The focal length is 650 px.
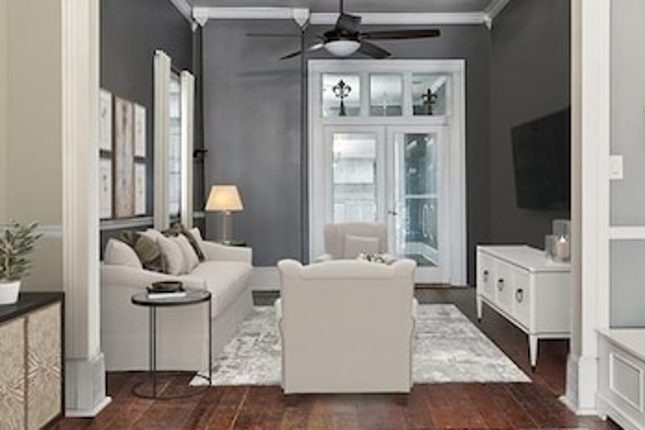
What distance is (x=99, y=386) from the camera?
3737 millimetres

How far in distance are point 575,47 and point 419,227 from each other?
4.70m

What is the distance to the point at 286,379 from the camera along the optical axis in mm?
3764

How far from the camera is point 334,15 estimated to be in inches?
302

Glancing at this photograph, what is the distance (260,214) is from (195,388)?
4.02 metres

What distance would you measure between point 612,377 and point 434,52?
531 cm

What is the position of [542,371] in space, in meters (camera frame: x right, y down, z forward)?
(1.48, 1.05, 4.37)

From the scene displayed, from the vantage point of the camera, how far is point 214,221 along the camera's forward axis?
7796mm

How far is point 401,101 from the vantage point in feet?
26.5

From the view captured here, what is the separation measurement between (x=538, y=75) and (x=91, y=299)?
14.0 ft

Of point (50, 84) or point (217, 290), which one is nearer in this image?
point (50, 84)

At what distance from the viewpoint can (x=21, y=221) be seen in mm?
3616

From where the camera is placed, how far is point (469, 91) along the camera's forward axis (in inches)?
310

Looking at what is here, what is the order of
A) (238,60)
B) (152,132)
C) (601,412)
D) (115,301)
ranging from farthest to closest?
(238,60), (152,132), (115,301), (601,412)

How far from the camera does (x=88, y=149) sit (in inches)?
141

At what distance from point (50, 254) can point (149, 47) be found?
2.97 metres

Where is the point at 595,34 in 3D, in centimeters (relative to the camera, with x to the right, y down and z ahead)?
(149, -99, 344)

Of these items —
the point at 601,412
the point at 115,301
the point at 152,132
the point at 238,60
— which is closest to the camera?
the point at 601,412

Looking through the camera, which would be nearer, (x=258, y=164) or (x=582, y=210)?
(x=582, y=210)

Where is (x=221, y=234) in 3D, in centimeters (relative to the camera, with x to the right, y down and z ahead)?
(-118, 22, 769)

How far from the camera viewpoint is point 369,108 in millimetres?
8054

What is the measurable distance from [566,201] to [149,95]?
3780mm

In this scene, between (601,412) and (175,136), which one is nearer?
(601,412)
